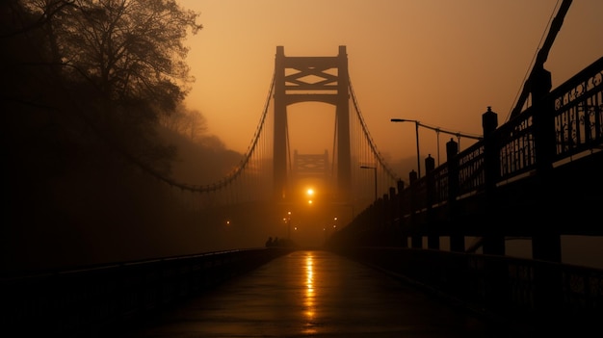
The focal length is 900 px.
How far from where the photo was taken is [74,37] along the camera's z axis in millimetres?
42344

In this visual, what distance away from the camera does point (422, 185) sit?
2561cm

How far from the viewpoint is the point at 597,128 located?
981 cm

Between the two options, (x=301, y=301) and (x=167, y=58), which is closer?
(x=301, y=301)

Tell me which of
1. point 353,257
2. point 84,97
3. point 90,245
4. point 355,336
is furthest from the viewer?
point 353,257

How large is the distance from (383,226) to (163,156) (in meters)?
14.9

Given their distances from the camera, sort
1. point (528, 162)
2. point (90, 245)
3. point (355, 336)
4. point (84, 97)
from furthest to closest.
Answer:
point (90, 245) → point (84, 97) → point (528, 162) → point (355, 336)

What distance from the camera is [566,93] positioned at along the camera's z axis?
10.7 meters

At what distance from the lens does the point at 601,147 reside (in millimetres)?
10641

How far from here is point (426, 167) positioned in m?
26.3

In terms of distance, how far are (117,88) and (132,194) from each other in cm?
752

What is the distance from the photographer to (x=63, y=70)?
40062 millimetres

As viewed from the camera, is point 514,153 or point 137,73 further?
point 137,73

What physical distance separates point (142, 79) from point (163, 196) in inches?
482

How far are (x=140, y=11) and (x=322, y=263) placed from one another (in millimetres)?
16432

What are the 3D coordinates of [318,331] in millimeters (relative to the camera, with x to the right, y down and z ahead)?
(196, 1892, 10414)

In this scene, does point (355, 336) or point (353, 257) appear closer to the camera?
point (355, 336)

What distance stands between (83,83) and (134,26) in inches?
434

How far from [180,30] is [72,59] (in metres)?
6.22

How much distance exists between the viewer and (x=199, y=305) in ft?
48.0

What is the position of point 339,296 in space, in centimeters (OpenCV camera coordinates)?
(71, 236, 1661)

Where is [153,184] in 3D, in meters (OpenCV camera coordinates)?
(-8.81, 0.92, 53.41)

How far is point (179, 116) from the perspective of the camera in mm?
64188
